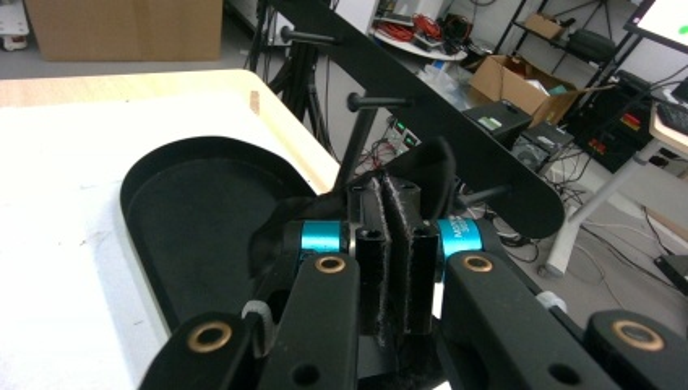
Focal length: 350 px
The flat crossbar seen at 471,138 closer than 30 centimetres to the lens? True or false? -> True.
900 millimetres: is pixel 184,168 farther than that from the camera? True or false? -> False.
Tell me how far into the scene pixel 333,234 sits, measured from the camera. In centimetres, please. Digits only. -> 8.4
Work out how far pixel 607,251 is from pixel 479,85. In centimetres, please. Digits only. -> 134.6
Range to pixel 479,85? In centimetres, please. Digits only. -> 246.5
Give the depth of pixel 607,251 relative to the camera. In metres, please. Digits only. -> 1.652
